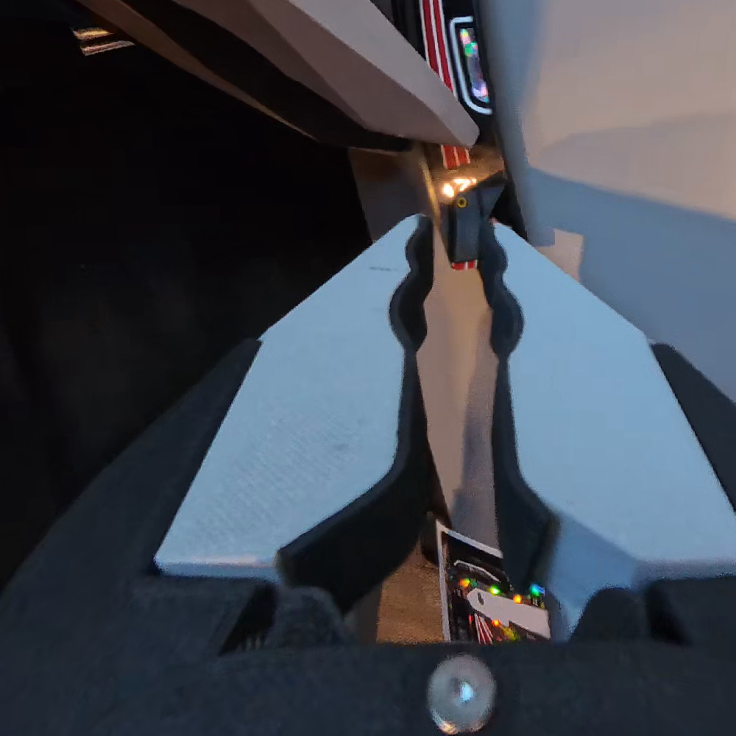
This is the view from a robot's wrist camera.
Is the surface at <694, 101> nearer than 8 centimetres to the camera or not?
no

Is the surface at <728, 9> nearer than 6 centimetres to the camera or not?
no

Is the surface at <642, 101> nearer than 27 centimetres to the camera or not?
yes

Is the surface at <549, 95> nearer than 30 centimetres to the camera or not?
yes

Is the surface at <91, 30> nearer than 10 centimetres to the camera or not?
no

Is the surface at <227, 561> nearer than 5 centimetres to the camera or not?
no

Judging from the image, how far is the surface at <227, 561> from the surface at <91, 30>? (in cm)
18.3

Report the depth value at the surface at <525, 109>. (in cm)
14.0

